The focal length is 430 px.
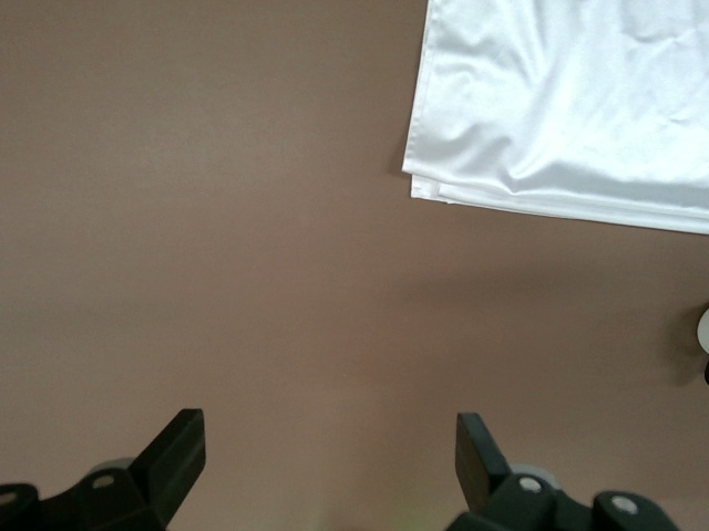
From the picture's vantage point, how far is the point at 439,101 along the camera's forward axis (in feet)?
1.66

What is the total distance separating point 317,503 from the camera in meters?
0.64

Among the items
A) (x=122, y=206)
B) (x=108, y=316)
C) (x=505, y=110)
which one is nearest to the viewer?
(x=505, y=110)

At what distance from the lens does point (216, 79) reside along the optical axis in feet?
1.68

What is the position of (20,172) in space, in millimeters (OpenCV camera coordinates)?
(-433, -126, 546)

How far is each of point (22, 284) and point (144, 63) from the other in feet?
1.12

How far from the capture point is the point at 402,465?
0.62 meters

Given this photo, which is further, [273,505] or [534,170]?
[273,505]

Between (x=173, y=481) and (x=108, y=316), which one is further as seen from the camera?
(x=108, y=316)

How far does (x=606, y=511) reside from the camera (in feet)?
0.31

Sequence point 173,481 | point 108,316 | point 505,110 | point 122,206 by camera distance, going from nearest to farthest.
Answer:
point 173,481 < point 505,110 < point 122,206 < point 108,316

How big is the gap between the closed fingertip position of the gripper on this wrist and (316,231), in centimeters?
40.5

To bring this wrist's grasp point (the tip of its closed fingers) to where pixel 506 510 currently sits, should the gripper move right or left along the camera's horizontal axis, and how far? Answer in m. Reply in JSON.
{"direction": "right", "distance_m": 0.043}

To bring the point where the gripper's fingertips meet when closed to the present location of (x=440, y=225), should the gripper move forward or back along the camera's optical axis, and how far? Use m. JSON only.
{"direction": "forward", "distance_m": 0.379}

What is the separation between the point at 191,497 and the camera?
0.65 m

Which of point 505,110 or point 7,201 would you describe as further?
point 7,201

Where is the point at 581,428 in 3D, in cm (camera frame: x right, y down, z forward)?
(31.5, 22.4, 60.1)

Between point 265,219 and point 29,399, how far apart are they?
0.45 meters

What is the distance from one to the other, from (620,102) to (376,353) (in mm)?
430

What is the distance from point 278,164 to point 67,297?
347 mm

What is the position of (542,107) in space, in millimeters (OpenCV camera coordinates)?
(218, -192, 504)

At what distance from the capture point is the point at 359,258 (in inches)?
21.91

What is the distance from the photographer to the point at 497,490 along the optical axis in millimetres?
104

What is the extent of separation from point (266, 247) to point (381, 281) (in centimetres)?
15.6

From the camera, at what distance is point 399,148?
52.4cm

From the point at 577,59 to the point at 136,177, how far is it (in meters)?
0.55

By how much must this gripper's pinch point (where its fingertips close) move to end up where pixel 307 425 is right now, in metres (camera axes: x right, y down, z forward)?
(-0.062, 0.160, 0.450)
